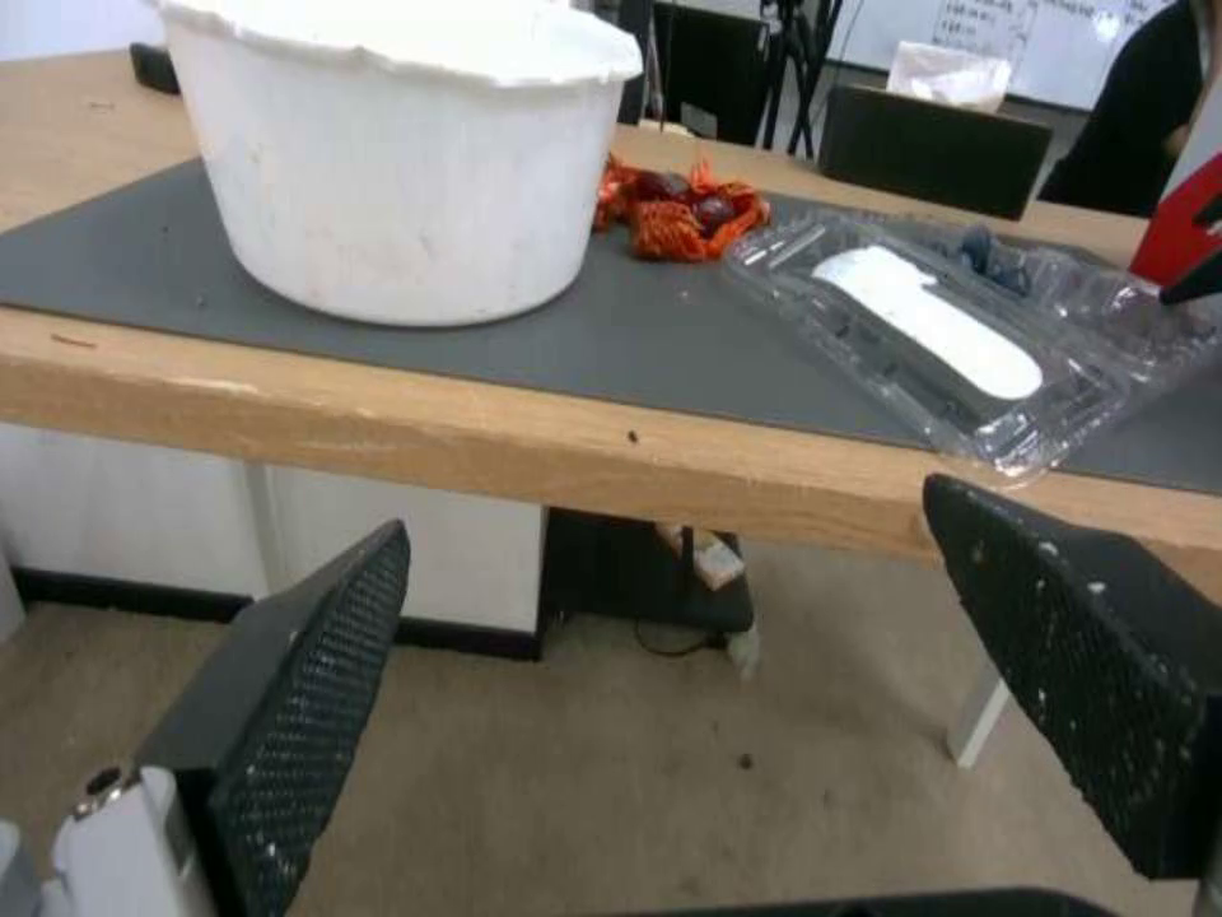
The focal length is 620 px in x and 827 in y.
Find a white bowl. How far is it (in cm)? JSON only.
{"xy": [396, 153], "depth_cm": 23.3}
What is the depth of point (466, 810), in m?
0.970
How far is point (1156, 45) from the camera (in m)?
1.540
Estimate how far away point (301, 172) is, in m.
0.238
